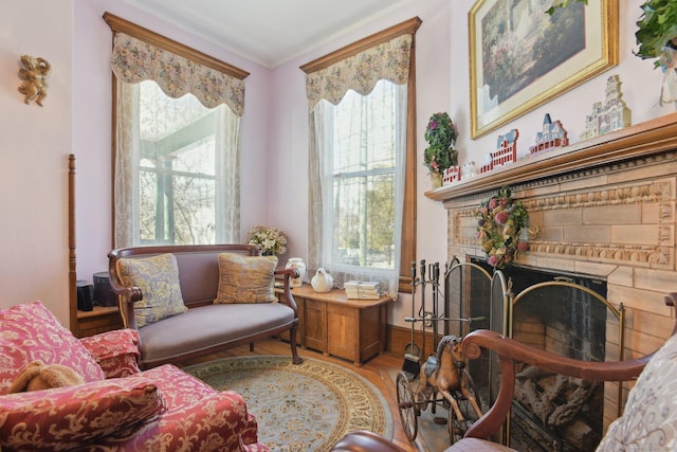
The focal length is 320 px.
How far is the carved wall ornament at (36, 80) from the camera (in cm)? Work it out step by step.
Edge pixels: (34, 56), (27, 104)
Actual size ≈ 30.1 cm
Size in the image = √((34 - 27)² + (104 - 56)²) = 49 px
Distance = focal length × actual size / size in the image = 320 × 30.1 / 49 = 196.6 cm
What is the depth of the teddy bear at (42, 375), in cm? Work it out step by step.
Edge pixels: (8, 389), (84, 379)
Actual size ≈ 18.5 cm
Size in the image = √((84 - 8)² + (389 - 379)²) = 77 px
Distance = focal length × actual size / size in the image = 320 × 18.5 / 77 = 76.9 cm
